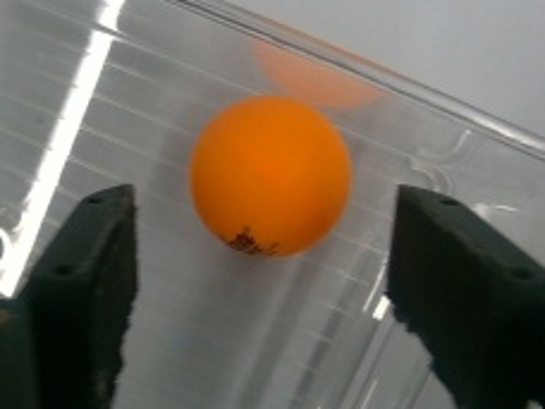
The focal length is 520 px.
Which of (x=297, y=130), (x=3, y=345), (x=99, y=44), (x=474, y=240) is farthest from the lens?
(x=99, y=44)

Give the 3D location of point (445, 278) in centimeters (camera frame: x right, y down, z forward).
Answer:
(2.8, 1.2, 8.7)

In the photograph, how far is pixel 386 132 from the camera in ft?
0.529

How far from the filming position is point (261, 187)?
118 mm

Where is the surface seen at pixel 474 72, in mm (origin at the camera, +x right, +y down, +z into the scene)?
(59, -39, 159)

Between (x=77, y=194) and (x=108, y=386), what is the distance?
0.318ft

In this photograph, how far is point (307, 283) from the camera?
0.167 metres

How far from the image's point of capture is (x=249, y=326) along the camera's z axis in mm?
169

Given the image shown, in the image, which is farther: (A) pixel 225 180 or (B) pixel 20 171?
(B) pixel 20 171

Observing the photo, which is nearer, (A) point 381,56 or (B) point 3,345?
(B) point 3,345

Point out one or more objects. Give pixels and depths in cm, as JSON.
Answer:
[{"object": "box wall", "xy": [479, 125], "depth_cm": 16.1}, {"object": "ball", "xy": [268, 178], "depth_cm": 11.8}]

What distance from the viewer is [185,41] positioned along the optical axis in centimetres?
15.7

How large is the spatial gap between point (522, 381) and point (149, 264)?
0.116 metres

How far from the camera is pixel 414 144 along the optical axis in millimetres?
162

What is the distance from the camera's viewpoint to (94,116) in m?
0.159

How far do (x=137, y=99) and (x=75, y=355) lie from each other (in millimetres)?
104

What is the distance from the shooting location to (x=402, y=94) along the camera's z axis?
16.0 cm
